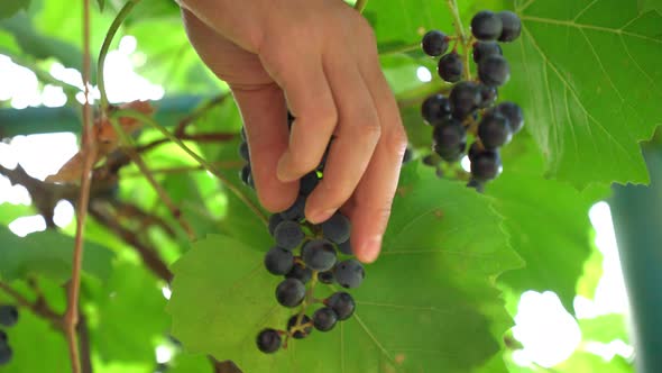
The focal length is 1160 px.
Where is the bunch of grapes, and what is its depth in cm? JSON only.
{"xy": [306, 264], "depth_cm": 55.7}
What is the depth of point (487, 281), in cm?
59.9
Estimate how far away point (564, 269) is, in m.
0.779
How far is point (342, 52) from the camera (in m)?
0.494
